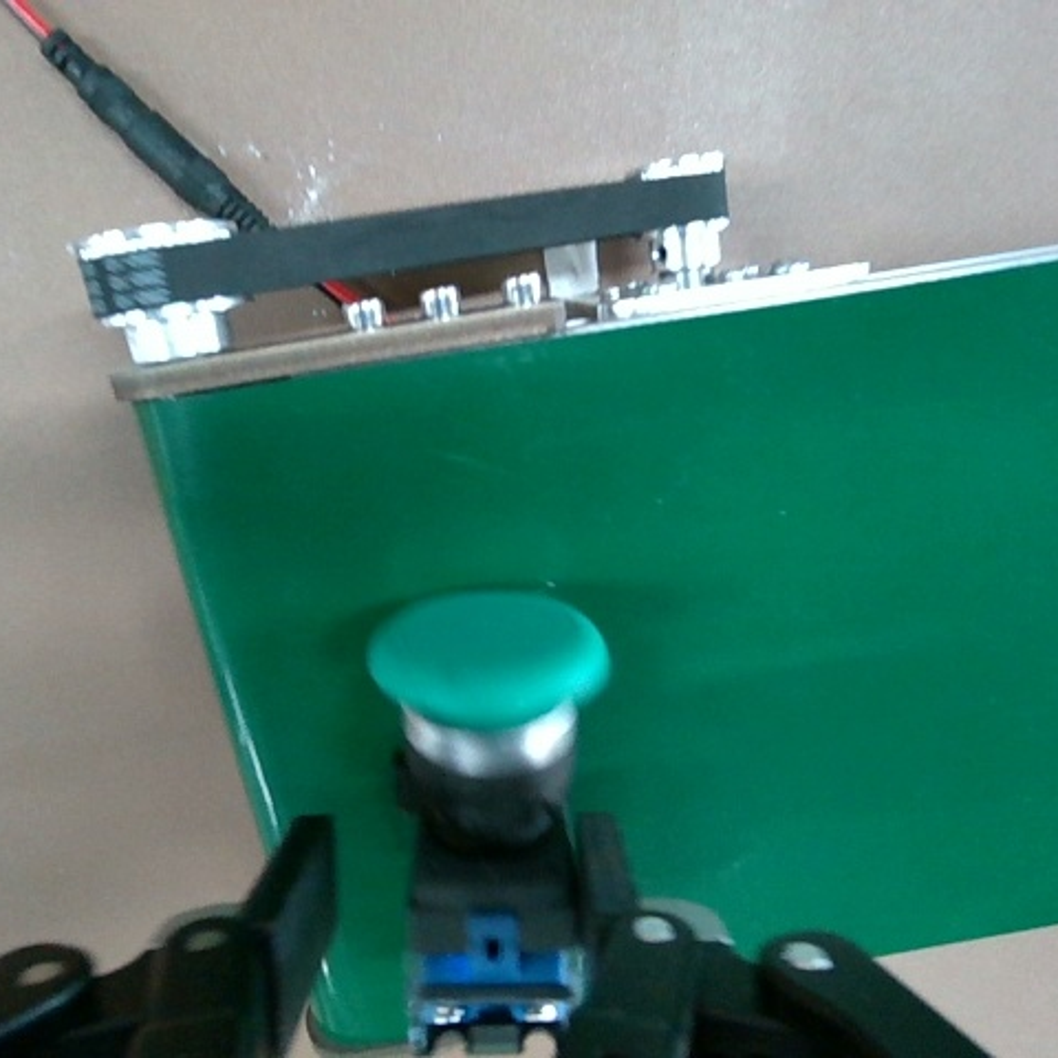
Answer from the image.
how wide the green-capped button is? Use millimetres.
Approximately 41 mm.

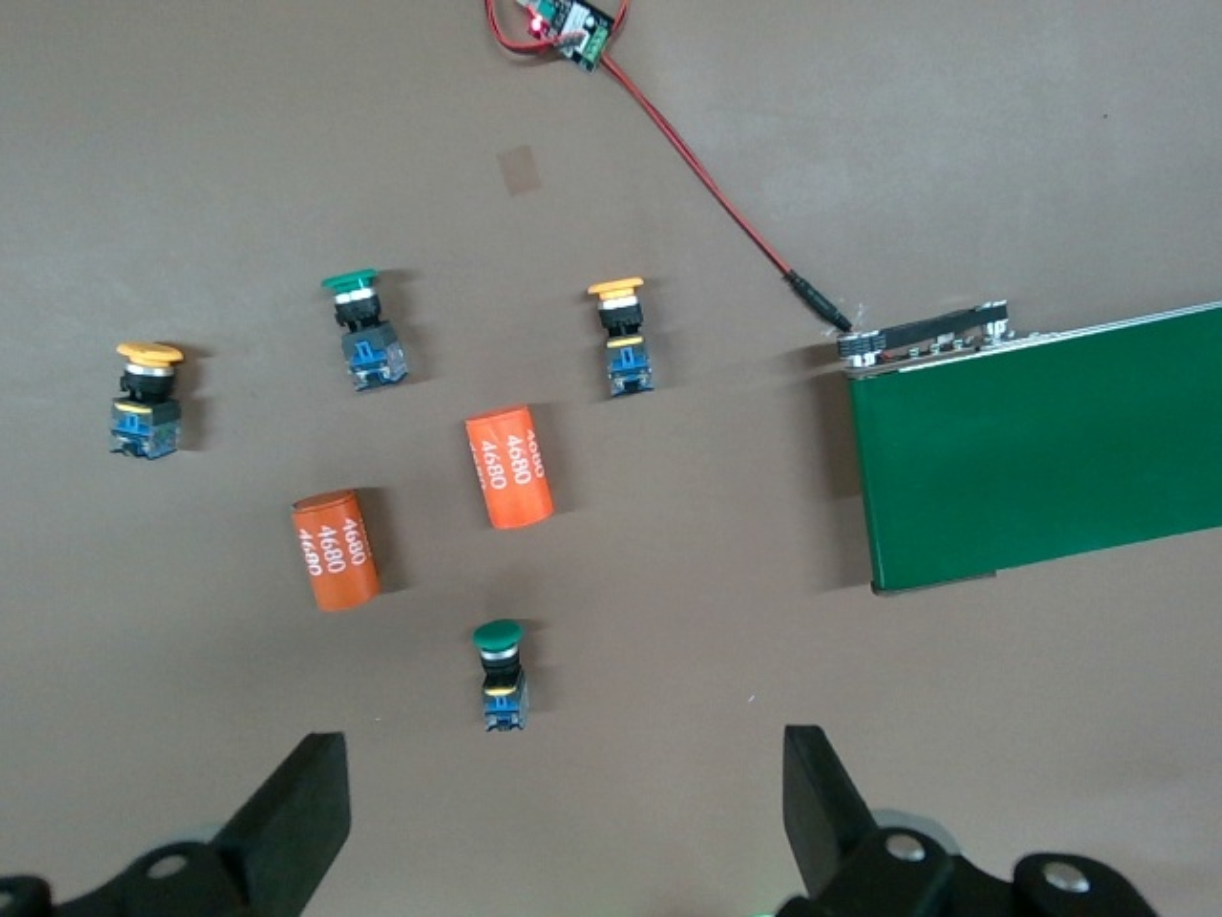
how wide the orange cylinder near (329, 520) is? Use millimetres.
Approximately 43 mm.

